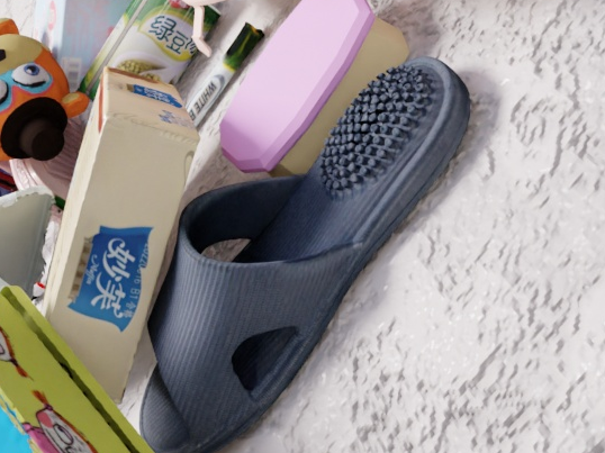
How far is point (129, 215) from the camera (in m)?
0.61
